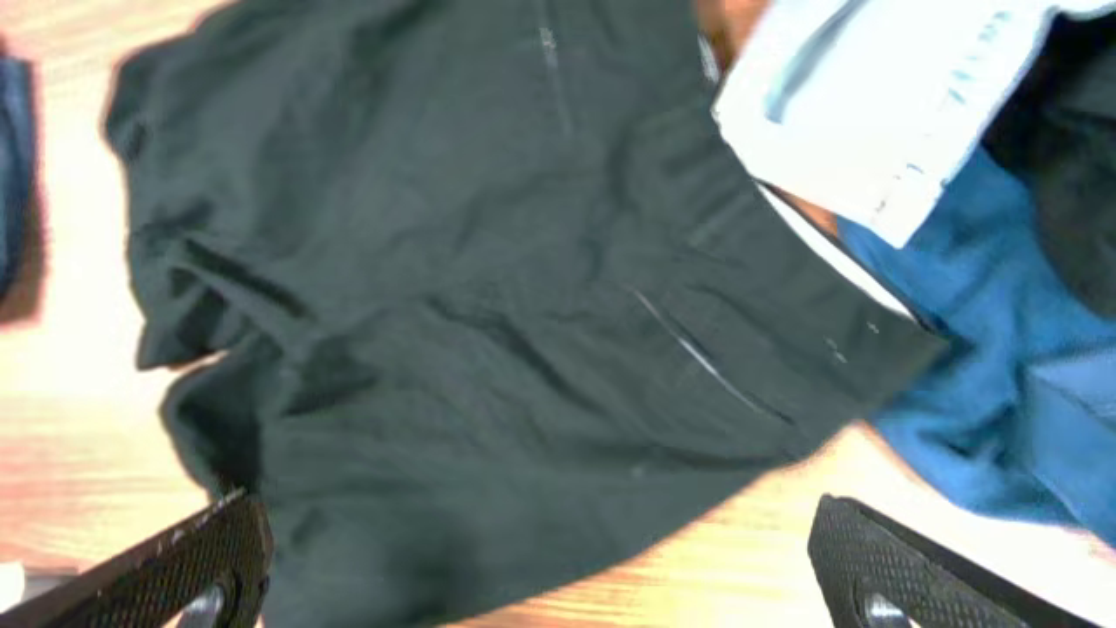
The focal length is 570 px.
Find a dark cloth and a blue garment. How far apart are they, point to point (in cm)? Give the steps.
Dark cloth: at (541, 337), depth ≈ 38.3 cm
Blue garment: at (1001, 424), depth ≈ 30.6 cm
Gap across the image ≈ 25.7 cm
Depth gap = 38.3 - 30.6 = 7.7 cm
Total distance = √(gap across the image² + depth gap²) = √(25.7² + 7.7²) = 26.8 cm
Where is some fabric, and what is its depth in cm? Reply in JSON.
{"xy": [869, 84], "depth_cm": 30.8}
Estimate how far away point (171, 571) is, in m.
0.068
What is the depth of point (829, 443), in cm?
33.9
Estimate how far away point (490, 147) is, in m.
0.396
